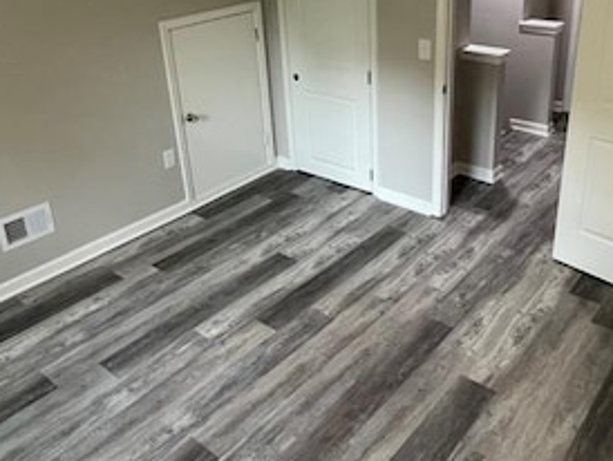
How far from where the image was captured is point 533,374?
2.60m

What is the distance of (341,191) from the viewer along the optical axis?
4.22 m

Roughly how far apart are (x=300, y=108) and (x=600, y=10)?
223 cm

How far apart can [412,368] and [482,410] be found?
35cm

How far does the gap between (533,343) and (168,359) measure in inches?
67.1

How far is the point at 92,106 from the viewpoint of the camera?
11.0ft

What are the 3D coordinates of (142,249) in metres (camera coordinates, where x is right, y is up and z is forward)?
(-0.99, -0.08, 3.73)

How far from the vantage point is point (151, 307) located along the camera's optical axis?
3.21 meters

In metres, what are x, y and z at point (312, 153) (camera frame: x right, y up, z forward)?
(0.06, 0.61, 4.36)

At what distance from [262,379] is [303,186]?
190cm

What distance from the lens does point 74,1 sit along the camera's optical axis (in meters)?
3.08

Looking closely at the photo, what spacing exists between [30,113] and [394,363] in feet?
7.42

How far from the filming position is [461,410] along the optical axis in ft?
8.11

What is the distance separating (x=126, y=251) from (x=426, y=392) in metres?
2.05

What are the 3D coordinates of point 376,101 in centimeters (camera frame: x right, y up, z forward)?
(48, 86, 373)

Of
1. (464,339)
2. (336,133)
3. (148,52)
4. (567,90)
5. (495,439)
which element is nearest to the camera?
(495,439)

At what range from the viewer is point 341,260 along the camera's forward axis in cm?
347

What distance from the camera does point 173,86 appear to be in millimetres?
3681

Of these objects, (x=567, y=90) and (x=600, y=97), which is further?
(x=567, y=90)

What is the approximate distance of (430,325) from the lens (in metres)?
2.93

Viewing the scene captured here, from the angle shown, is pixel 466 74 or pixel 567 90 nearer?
pixel 466 74

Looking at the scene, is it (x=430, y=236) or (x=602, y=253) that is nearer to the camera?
(x=602, y=253)

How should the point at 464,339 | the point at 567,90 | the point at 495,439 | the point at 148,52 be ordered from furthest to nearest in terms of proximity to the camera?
1. the point at 567,90
2. the point at 148,52
3. the point at 464,339
4. the point at 495,439
